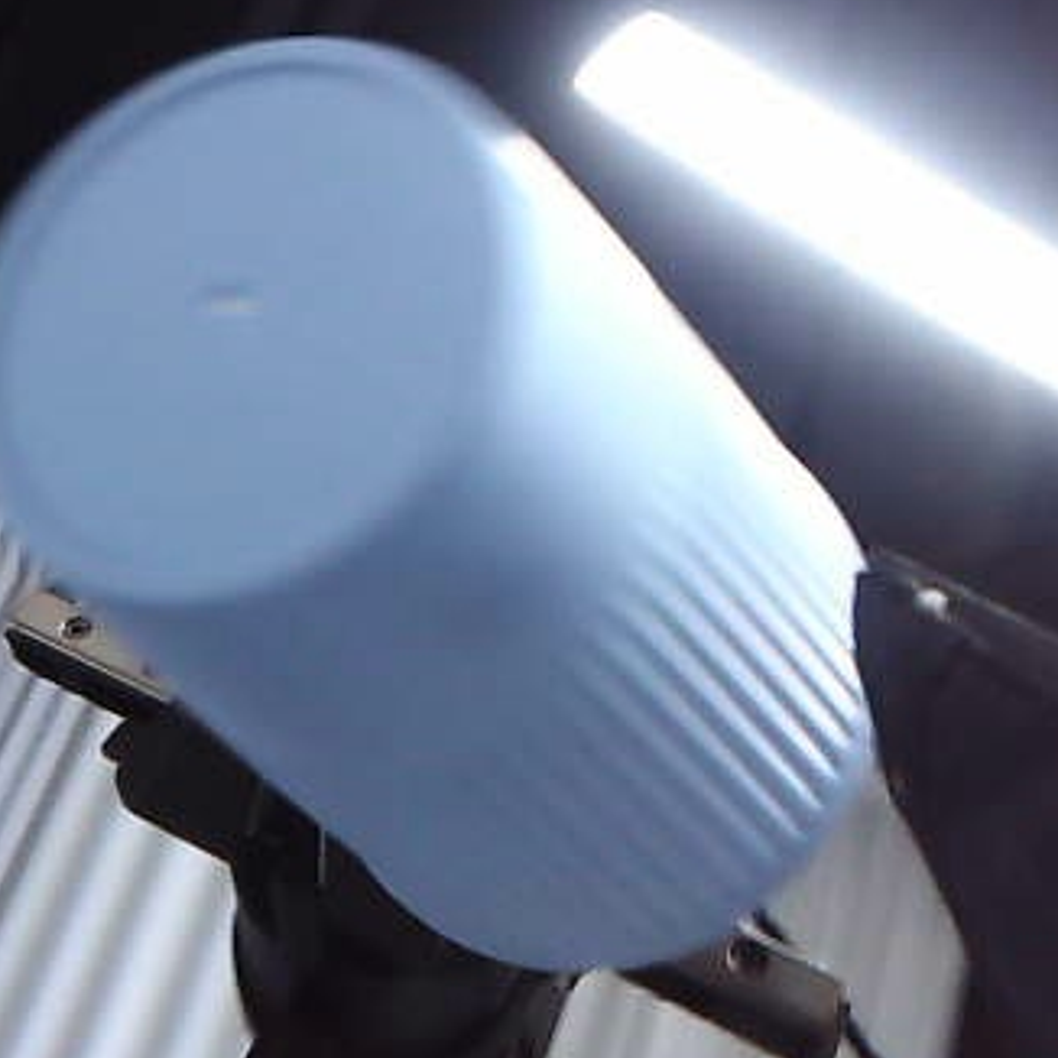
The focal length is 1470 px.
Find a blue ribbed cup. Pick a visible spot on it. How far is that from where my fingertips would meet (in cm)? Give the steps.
Where the fingertips would meet: at (364, 611), depth ≈ 13.3 cm
Blue ribbed cup: at (345, 407), depth ≈ 14.6 cm
Forward = object depth - fingertip depth = 14.6 - 13.3 = 1.3 cm
Right of the fingertips ≈ -0.2 cm
Down from the fingertips ≈ -1.8 cm
Distance = sqrt(forward^2 + right^2 + down^2) = sqrt(1.3^2 + (-0.2)^2 + (-1.8)^2) = 2.2 cm
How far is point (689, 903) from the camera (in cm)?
16.7
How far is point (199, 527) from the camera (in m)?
0.146
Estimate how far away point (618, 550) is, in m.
0.149
